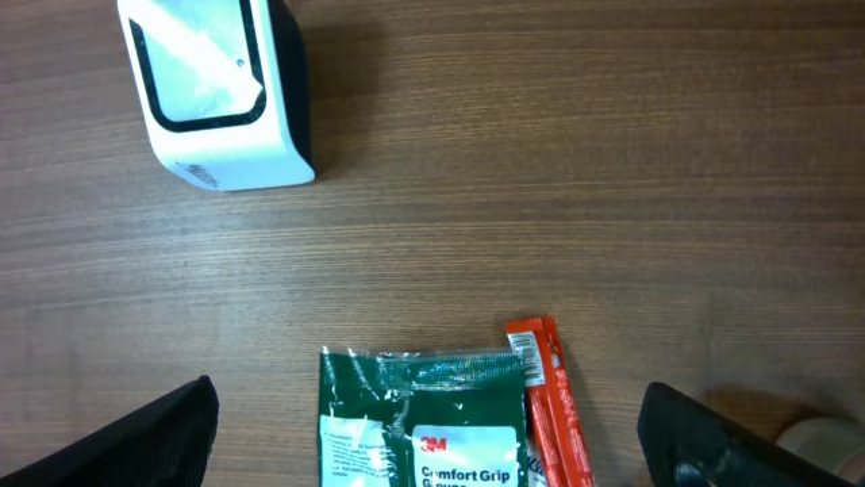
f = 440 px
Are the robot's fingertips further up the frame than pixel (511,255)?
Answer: no
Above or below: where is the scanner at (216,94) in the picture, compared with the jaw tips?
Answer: above
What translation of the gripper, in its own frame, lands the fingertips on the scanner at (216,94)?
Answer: left by 12.2 centimeters / up by 4.5 centimeters / forward by 18.8 centimeters
